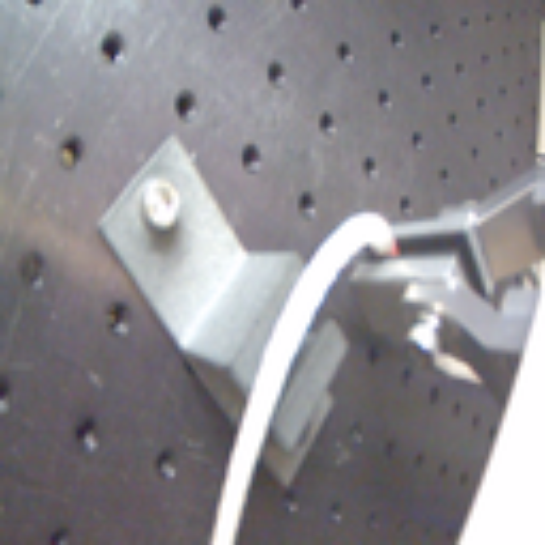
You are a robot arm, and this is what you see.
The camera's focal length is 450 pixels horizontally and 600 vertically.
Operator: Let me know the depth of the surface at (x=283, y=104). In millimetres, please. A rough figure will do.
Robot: Approx. 144 millimetres
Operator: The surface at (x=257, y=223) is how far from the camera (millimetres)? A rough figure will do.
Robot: Approx. 138 millimetres
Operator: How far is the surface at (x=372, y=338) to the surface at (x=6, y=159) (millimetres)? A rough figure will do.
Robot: Approx. 134 millimetres
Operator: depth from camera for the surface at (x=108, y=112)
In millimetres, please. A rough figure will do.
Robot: Approx. 109 millimetres
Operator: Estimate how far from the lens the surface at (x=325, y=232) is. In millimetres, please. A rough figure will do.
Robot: Approx. 155 millimetres
